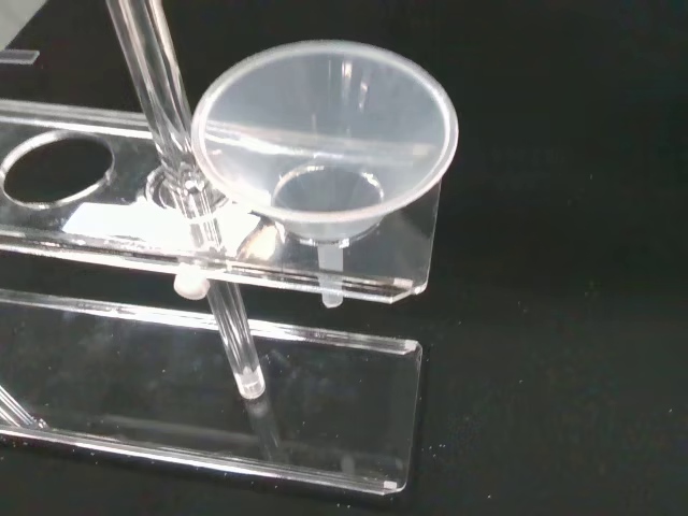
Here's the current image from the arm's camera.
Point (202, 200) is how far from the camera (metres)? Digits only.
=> 0.257
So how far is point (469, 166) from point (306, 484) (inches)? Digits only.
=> 10.9
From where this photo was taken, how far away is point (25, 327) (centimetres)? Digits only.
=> 44.0
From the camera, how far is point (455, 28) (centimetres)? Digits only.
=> 64.0
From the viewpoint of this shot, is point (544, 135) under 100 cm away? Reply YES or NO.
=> YES
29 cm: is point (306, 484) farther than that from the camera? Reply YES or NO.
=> YES
